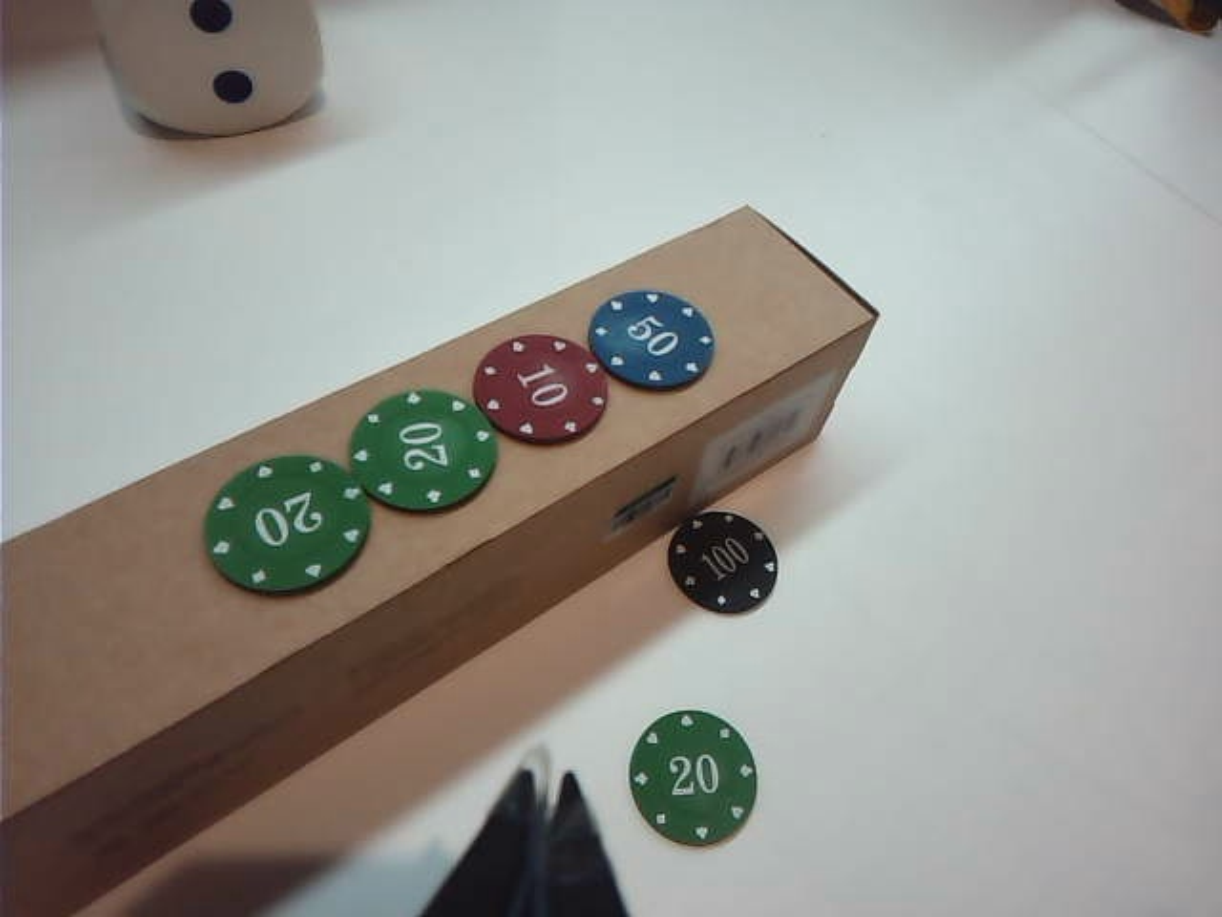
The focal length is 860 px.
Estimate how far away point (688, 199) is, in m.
0.408
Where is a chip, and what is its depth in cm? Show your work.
Position in the image: (724, 562)
Endpoints: (669, 562), (776, 562)
Size in pixels = 776 − 669 = 107 px
Real size ≈ 3.8 cm
Distance = focal length × real size / size in pixels = 860 × 3.8 / 107 = 30.5 cm
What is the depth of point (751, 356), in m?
0.269
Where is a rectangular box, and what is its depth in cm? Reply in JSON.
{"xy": [115, 652], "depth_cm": 19.6}
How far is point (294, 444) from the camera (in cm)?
23.1
